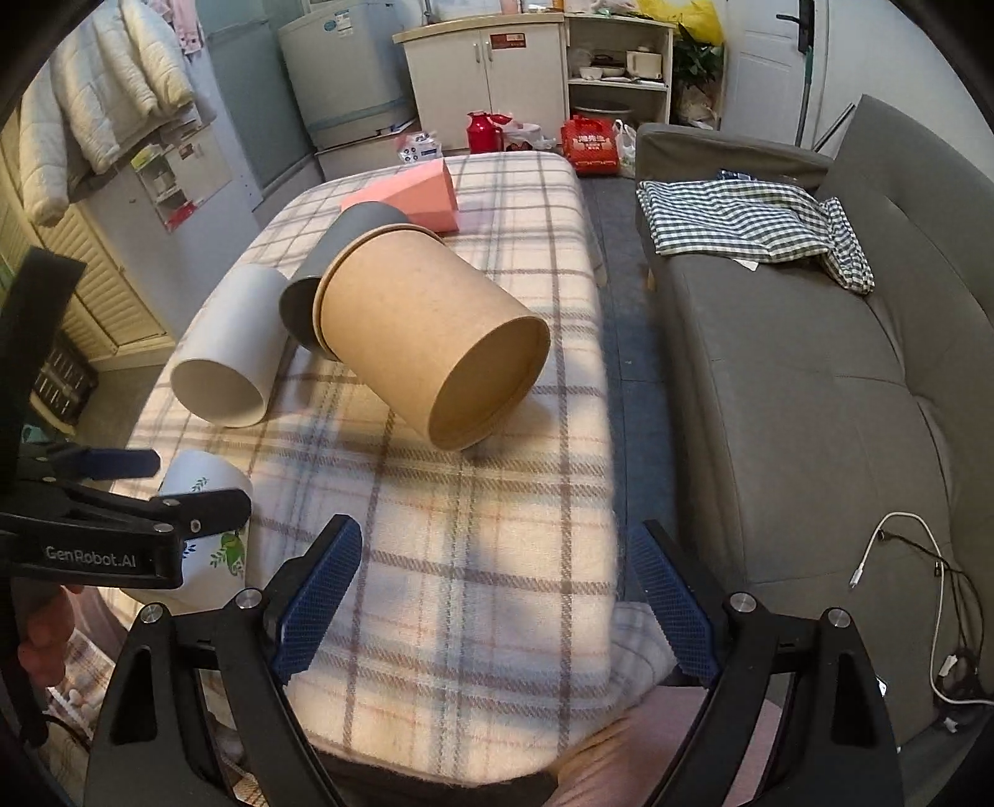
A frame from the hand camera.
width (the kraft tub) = 7.0 cm
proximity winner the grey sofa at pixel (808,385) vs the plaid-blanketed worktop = The plaid-blanketed worktop
